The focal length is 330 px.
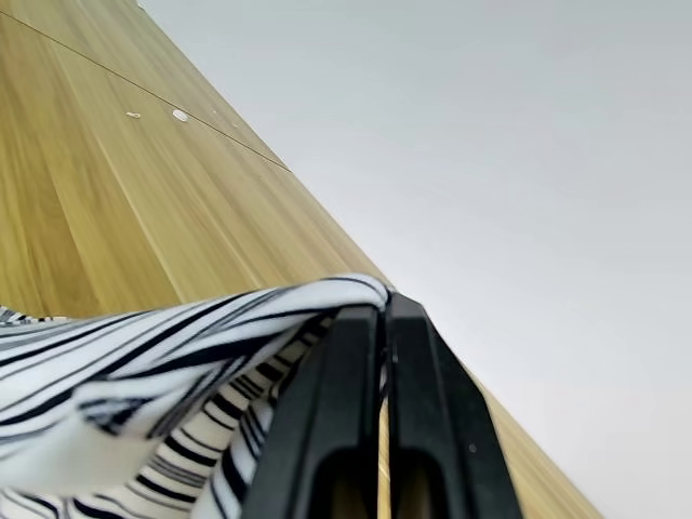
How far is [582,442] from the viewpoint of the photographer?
1.712 ft

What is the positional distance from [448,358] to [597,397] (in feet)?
1.947

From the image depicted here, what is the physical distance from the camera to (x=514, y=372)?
556 millimetres

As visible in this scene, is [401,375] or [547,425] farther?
[547,425]

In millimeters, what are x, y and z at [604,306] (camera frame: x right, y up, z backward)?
(379, -42, -496)

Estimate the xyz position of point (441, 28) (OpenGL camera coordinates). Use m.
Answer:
(0.149, 0.423, -0.556)

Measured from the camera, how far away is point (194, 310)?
0.096 meters

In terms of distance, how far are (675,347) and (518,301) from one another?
21.2 centimetres

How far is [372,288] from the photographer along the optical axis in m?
0.084

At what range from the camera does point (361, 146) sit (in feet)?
2.112

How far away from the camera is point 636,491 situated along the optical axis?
0.493 m

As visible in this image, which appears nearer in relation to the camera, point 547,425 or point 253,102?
point 547,425

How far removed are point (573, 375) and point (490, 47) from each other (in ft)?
1.772

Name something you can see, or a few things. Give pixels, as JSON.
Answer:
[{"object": "cloth", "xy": [163, 357]}]

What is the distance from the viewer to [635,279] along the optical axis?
1.560 feet

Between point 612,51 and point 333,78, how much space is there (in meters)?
0.456

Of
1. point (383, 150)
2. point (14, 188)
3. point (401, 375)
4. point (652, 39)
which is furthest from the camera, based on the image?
point (383, 150)

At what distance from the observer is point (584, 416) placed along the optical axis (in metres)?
0.519
